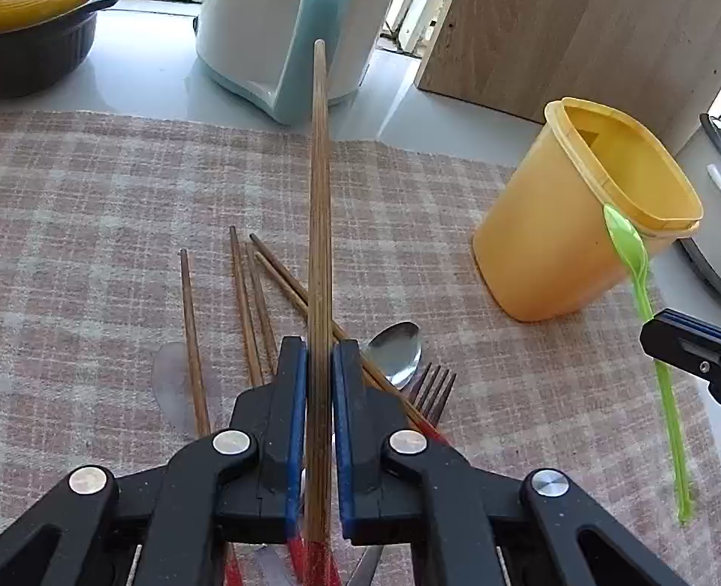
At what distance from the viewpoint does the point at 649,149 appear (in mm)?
317

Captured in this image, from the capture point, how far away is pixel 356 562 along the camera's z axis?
0.217 meters

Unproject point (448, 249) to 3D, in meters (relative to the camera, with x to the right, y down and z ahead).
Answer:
(0.069, -0.033, 0.358)

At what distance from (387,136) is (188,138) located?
0.186 meters

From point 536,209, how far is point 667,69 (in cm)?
48.3

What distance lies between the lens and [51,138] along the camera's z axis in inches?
10.78

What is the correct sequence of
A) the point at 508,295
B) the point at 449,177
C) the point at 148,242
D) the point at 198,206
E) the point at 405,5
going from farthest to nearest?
1. the point at 405,5
2. the point at 449,177
3. the point at 508,295
4. the point at 198,206
5. the point at 148,242

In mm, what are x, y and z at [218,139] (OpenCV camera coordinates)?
(-110, -118, 332)

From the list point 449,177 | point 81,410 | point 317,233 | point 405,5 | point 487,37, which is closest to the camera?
point 317,233

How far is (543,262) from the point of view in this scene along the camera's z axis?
0.969 ft

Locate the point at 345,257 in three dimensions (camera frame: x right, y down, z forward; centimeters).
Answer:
(-1.1, -2.4, 31.7)

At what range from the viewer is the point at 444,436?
0.273 m

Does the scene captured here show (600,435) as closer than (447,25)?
Yes

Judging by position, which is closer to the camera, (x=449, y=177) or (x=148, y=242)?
(x=148, y=242)

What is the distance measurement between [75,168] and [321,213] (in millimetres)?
228

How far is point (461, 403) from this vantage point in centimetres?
29.1

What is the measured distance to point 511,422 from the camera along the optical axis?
29.6 cm

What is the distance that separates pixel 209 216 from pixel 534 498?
27.5 centimetres

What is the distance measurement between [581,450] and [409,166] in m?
0.276

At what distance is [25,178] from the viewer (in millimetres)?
251

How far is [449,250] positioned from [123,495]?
1.053 ft

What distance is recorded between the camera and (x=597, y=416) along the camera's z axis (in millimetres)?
324
